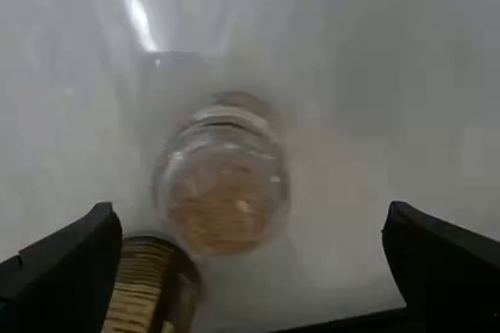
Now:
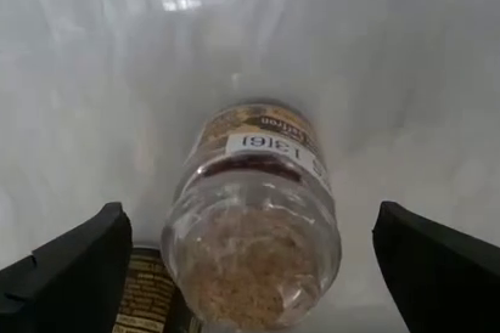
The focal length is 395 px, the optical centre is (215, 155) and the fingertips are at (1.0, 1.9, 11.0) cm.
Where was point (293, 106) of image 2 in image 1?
[263, 98]
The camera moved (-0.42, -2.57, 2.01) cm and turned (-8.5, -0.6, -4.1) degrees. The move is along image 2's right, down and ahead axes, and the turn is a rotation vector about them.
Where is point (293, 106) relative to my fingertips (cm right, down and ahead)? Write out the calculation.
Match in image 1: (263, 98)
Lens distortion: small
Without the rotation = (263, 98) rotated by (8.5, 0.6, 4.1) degrees = (275, 40)
Parallax in y = 40 − 106 = -66 px
Pixels from centre = 40 − 155 = -115 px
Depth = (focal length × move down − pixels from centre × move ahead) / parallax = (395 × (-2.57) − (-115) × 2.01) / (-66) = (-1015.15 − (-231.15)) / (-66) = -784 / (-66) = 11.9 cm
Right of the camera = (x − centre x) × depth / focal length = (293 − 215) × 11.9 / 395 = 2.3 cm
Down from the camera = (y − centre y) × depth / focal length = (106 − 155) × 11.9 / 395 = -1.5 cm
From the fingertips = (right, down, depth) − fingertips = (2.3, -1.5, 11.9) − (1.0, 1.9, 11.0) = (1.3, -3.4, 0.9) cm
Is that point where the fingertips would close? no
